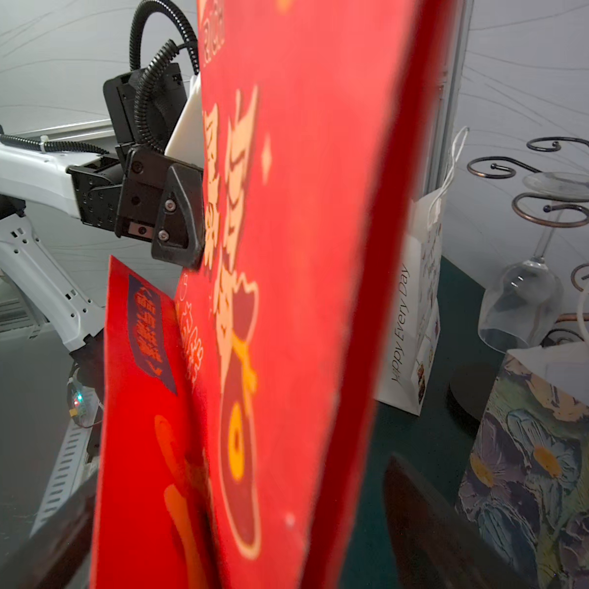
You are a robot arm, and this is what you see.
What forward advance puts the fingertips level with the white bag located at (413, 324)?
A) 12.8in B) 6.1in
A) 12.8in
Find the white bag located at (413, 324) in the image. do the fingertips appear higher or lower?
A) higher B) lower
B) lower
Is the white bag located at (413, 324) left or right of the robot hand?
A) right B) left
A) right
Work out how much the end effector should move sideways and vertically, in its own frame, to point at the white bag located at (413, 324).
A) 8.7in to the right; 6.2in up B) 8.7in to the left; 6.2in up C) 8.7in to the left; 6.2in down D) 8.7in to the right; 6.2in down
D) 8.7in to the right; 6.2in down
